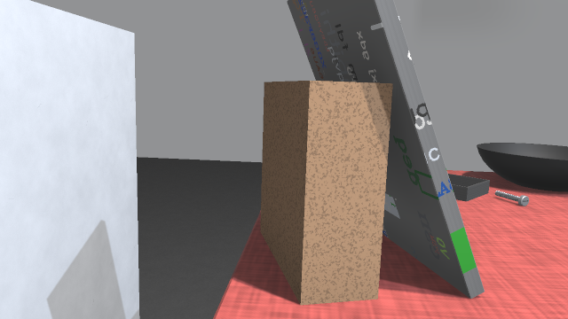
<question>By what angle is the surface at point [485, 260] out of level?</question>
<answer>0°.</answer>
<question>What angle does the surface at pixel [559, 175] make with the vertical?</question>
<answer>39°.</answer>
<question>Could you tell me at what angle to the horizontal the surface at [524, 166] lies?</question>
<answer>59°.</answer>
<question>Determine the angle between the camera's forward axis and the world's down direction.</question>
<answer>81°.</answer>
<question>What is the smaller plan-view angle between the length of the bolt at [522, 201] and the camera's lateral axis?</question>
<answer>70°.</answer>
